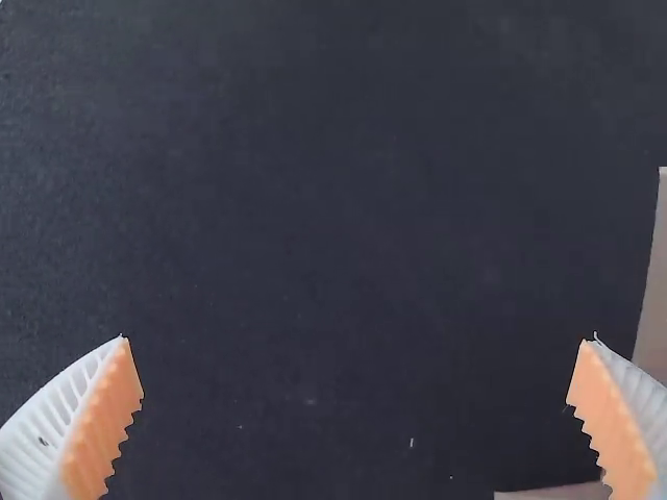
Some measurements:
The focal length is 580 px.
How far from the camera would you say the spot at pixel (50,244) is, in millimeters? Around 273 mm.
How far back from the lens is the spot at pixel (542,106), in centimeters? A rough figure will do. Around 35 cm.
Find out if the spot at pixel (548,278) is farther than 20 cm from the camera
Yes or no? Yes.
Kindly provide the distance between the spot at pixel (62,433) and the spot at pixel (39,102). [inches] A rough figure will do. Around 12 in.
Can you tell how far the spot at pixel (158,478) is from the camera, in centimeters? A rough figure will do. Around 24 cm.
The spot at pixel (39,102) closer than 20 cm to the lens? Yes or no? No.
